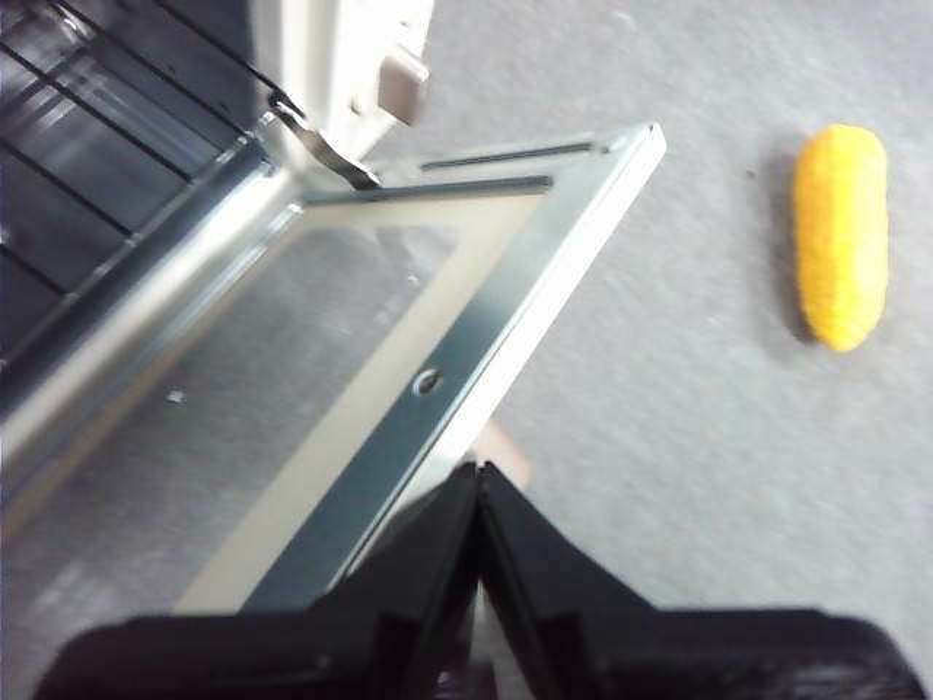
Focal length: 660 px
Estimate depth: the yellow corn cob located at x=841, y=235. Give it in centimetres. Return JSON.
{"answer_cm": 34.7}
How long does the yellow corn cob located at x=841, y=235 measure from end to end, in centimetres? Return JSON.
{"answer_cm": 13.0}
